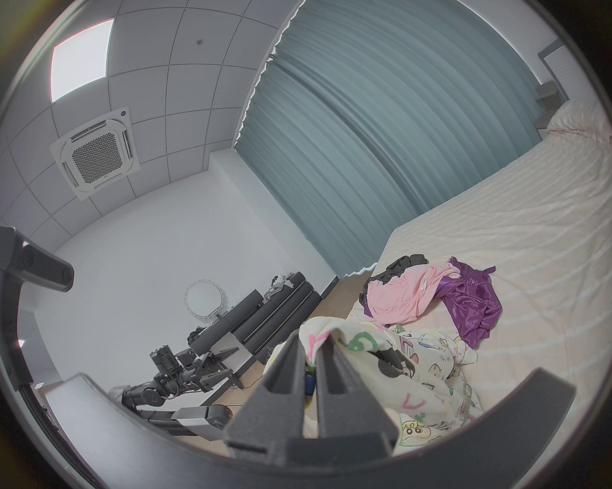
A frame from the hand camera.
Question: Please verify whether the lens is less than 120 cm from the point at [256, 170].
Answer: nope

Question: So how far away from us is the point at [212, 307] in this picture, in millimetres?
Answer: approximately 1865 mm

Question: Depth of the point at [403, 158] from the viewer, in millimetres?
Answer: approximately 1241 mm

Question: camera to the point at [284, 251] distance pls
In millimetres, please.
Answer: approximately 2310 mm

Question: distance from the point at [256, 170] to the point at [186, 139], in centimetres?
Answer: approximately 115.3 cm

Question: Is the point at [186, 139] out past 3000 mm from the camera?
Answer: nope

